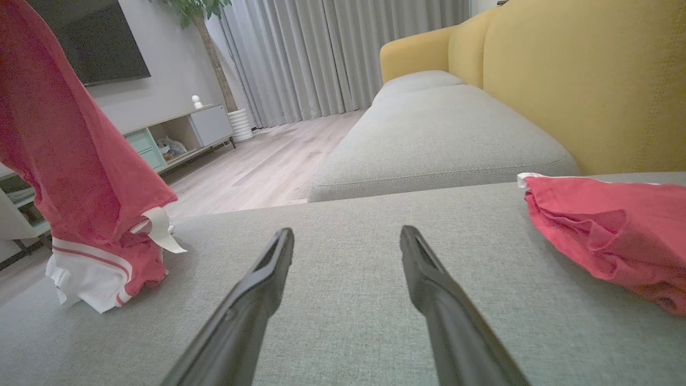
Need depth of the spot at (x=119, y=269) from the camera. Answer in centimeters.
28.0 cm.
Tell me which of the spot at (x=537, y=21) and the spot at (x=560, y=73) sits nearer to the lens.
The spot at (x=560, y=73).
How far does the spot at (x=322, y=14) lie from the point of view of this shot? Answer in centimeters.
307.3 cm.
